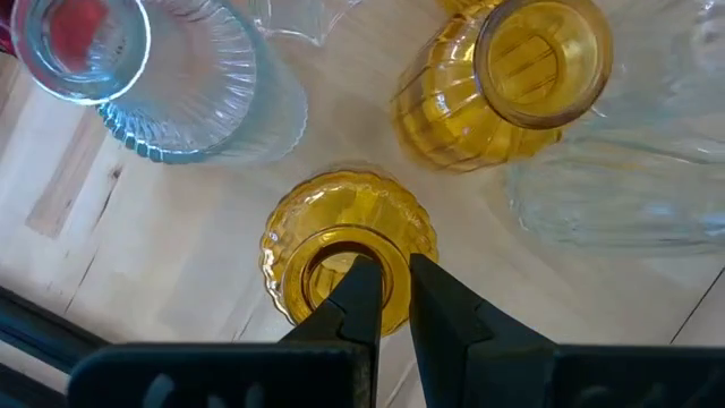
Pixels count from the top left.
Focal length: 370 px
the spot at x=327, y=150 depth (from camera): 21 cm
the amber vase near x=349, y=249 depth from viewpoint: 11 cm
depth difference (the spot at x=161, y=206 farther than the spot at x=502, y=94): 16 cm
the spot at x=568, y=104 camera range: 10 cm
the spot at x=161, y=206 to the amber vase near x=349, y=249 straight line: 21 cm
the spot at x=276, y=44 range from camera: 20 cm
